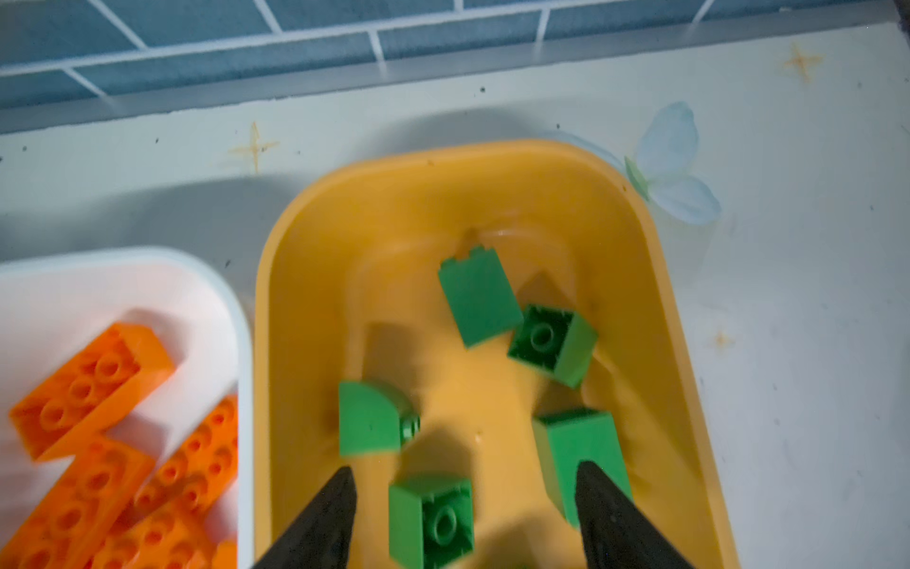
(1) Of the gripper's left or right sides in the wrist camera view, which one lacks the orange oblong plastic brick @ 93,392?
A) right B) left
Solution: A) right
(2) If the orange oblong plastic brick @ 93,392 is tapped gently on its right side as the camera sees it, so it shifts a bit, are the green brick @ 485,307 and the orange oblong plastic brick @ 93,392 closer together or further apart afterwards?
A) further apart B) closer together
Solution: A) further apart
